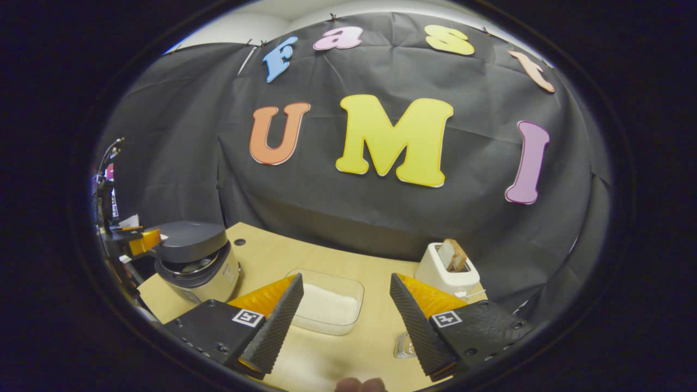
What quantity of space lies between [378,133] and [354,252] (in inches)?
19.51

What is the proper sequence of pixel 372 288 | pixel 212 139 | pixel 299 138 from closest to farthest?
pixel 372 288 < pixel 299 138 < pixel 212 139

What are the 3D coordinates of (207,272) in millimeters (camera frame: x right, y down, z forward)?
(-297, 148, 279)

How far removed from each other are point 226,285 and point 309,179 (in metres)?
0.483

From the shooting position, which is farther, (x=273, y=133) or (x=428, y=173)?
(x=273, y=133)

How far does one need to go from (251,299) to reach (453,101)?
60.8 centimetres

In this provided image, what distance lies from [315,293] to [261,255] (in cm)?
31.4

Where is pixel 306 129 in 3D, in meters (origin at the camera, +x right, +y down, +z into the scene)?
(-0.142, -0.347, 0.585)

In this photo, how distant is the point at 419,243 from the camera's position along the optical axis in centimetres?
55.4

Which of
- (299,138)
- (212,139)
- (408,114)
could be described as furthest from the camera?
(212,139)

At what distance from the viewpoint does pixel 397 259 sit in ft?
2.095

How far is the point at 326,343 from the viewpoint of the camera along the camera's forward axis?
0.293 meters

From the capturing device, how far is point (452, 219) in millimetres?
463

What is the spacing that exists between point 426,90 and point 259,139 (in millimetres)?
695

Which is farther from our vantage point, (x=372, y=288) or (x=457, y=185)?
(x=372, y=288)

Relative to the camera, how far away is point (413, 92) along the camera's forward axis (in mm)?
383

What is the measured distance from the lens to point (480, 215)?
420mm

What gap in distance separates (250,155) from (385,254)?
768 mm

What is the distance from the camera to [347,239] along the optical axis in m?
0.666

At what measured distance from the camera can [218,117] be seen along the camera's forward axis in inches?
25.03

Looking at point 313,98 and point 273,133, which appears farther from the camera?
point 273,133

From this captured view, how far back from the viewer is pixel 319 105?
1.751 feet

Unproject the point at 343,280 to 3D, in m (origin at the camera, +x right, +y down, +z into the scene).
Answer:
(-0.002, 0.186, 0.402)
